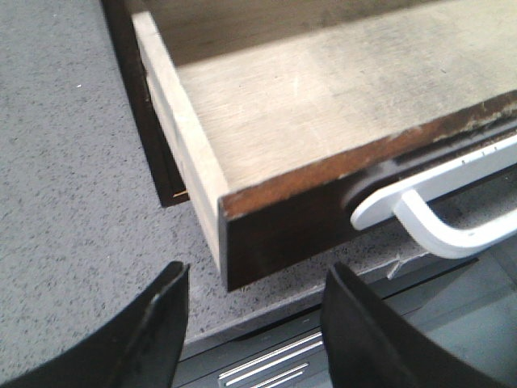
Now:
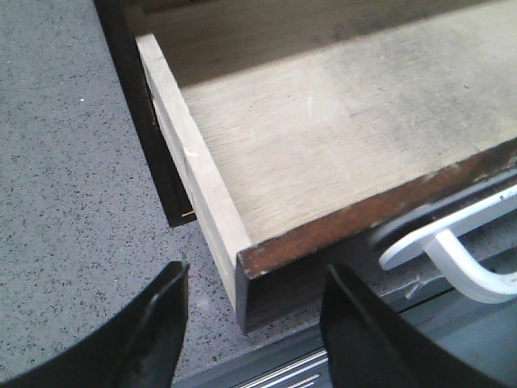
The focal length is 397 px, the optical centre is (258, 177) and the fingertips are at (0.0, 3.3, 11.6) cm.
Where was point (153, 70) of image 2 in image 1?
[147, 45]
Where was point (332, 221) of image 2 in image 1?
[304, 173]
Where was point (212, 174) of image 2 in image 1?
[200, 136]
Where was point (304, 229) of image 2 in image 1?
[279, 179]
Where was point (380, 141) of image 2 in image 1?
[360, 120]
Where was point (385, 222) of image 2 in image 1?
[353, 177]
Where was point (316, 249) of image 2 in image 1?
[289, 195]
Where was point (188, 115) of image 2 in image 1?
[179, 84]
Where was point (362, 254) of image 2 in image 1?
[336, 216]
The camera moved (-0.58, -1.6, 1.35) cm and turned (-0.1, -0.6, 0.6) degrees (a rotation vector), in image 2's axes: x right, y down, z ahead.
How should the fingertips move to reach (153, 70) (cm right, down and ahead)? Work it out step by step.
Match in image 1: (147, 45)
Lens distortion: small
Corrected for the turn = (147, 45) rotated by (0.1, 0.6, -0.6) degrees = (150, 46)
Shift in y = 46 - 70 = -24 px
Pixels from centre = 46 - 177 = -131 px
Depth = (focal length · move down - pixels from centre · move ahead) / shift = (397 · (-1.6) - (-131) · 1.35) / (-24) = (-635.2 - (-176.85)) / (-24) = -458.35 / (-24) = 19.1 cm
Right of the camera = (x - centre x) · depth / focal length = (153 - 258) · 19.1 / 397 = -5.1 cm
Down from the camera = (y - centre y) · depth / focal length = (70 - 177) · 19.1 / 397 = -5.1 cm
Offset = (right, down, depth) - fingertips = (-5.1, -5.1, 19.1) - (0.0, 3.3, 11.6) = (-5.1, -8.4, 7.5) cm
Between the fingers? no
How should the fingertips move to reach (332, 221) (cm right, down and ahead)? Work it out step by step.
Match in image 1: (304, 173)
Lens distortion: small
Corrected for the turn = (304, 173) rotated by (0.1, 0.6, -0.6) degrees = (308, 172)
Shift in y = 172 - 221 = -49 px
Pixels from centre = 172 - 177 = -5 px
Depth = (focal length · move down - pixels from centre · move ahead) / shift = (397 · (-1.6) - (-5) · 1.35) / (-49) = (-635.2 - (-6.75)) / (-49) = -628.45 / (-49) = 12.8 cm
Right of the camera = (x - centre x) · depth / focal length = (332 - 258) · 12.8 / 397 = 2.4 cm
Down from the camera = (y - centre y) · depth / focal length = (221 - 177) · 12.8 / 397 = 1.4 cm
Offset = (right, down, depth) - fingertips = (2.4, 1.4, 12.8) - (0.0, 3.3, 11.6) = (2.4, -1.9, 1.2) cm
Between the fingers? no
